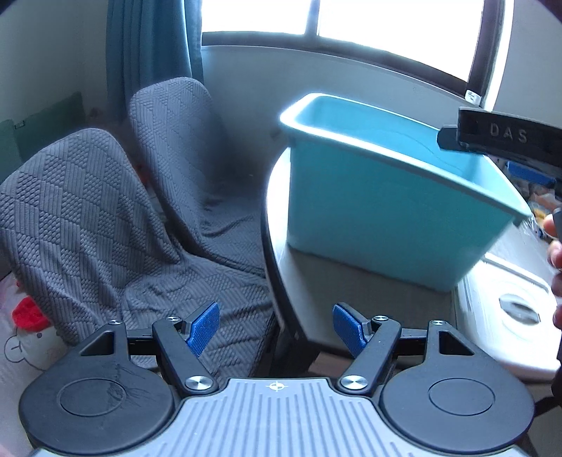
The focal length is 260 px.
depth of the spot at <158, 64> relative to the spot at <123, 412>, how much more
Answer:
72.0 cm
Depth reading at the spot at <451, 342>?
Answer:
7.1 cm
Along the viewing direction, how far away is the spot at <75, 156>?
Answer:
41.7 cm
